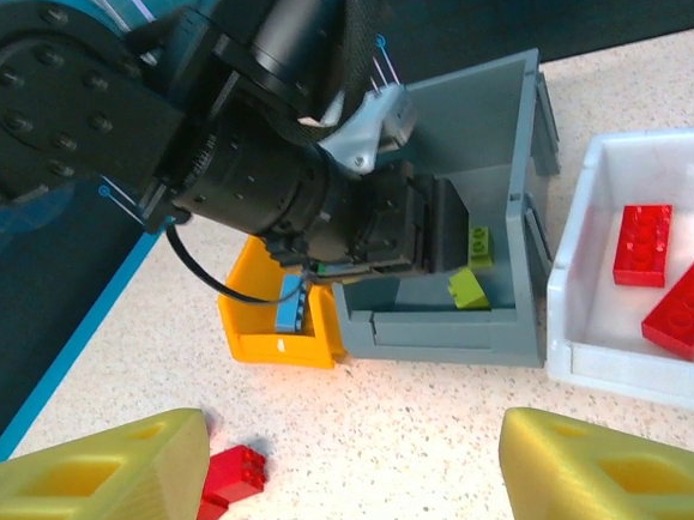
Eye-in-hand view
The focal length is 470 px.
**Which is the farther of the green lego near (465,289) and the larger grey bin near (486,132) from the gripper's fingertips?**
the larger grey bin

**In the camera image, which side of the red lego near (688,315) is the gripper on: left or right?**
left

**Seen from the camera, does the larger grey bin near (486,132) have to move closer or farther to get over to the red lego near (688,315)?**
closer

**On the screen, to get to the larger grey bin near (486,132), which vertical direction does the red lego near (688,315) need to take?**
up

